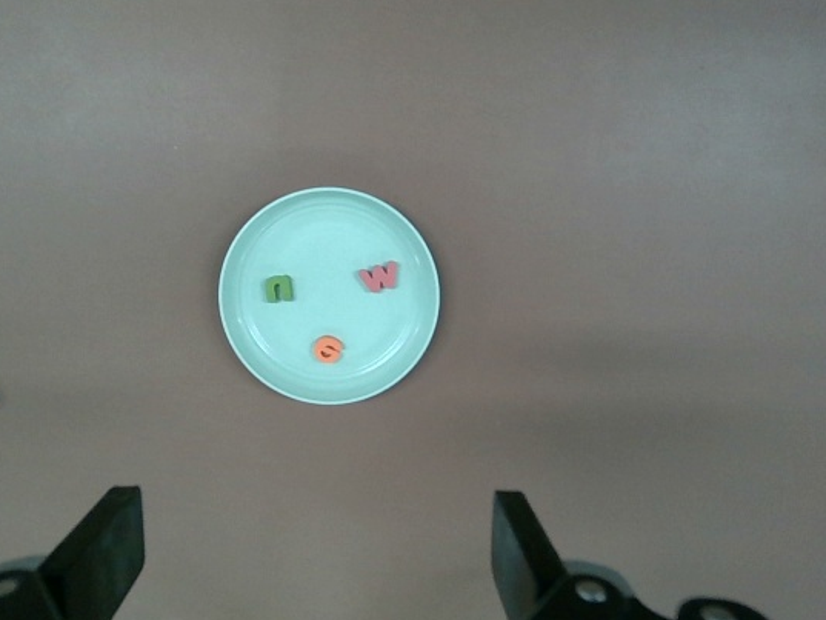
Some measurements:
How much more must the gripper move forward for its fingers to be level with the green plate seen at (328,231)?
0.390 meters.
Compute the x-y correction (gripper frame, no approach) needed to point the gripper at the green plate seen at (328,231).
0.016 meters to the left; 0.066 meters up.
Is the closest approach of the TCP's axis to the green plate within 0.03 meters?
No.
